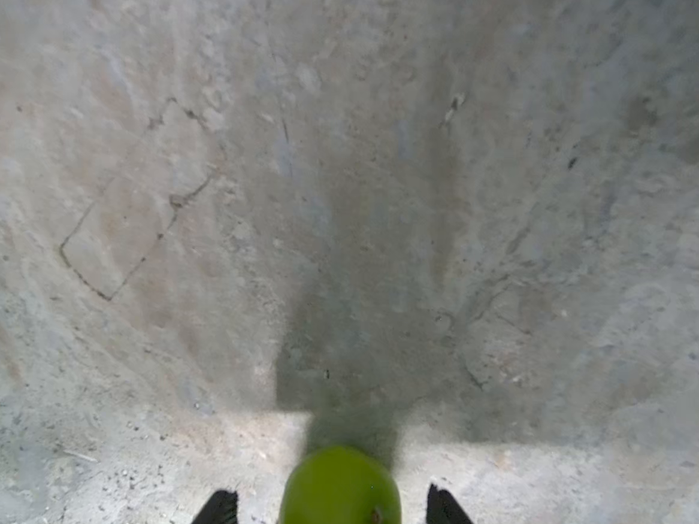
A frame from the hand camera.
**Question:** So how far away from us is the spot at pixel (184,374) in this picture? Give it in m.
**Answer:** I'd say 0.113 m.

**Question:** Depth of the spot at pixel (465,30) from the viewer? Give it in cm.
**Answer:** I'd say 8.6 cm.

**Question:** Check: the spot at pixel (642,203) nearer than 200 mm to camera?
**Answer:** Yes

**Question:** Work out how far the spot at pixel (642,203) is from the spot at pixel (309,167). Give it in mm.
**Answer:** About 73 mm.

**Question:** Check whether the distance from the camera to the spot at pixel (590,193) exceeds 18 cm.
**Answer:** No

